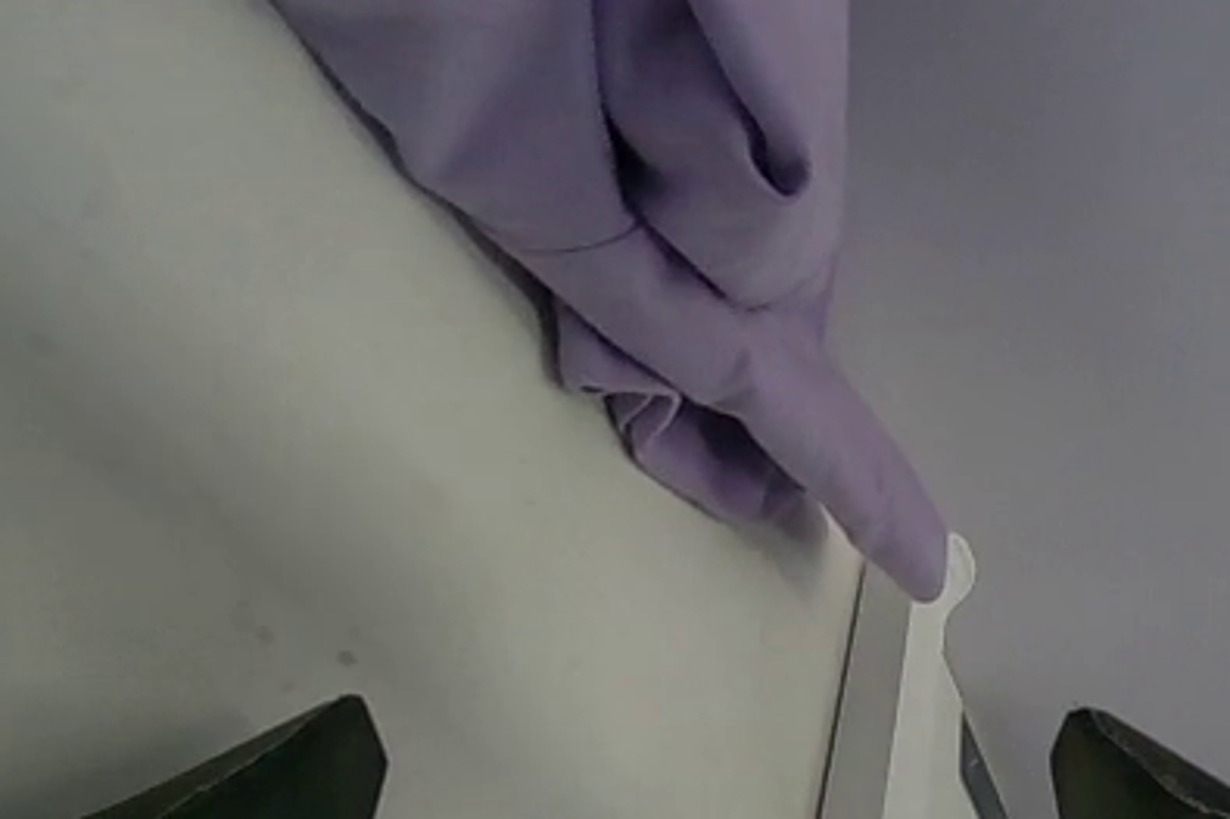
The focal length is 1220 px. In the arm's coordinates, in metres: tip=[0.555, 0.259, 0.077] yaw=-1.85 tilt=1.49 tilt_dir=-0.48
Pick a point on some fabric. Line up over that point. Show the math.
Fabric: pixel (590, 23)
Going straight down, the gripper lands at: (356, 780)
Error right in the image ≈ -0.015 m (measured in the arm's xy plane; from this camera angle, the point appears right of the landing spot)
Error up in the image ≈ 0.117 m
Image right, in the arm's axes = (cos(yaw), sin(yaw)) = (cos(-1.85), sin(-1.85)) = (-0.276, -0.961)
Image up, in the arm's axes = (-sin(yaw), cos(yaw)) = (0.961, -0.276)
Move = error right * image right + error up * image up = -0.015 * (-0.276, -0.961) + 0.117 * (0.961, -0.276) = (0.117, -0.018) m
Target = tip + move = (0.555, 0.259) + (0.117, -0.018) = (0.672, 0.241) m
Length of the move = sqrt(0.117^2 + (-0.018)^2) = 0.118 m
Lined up before the move (within 0.02 m)? 0.118 >= 0.02, so no
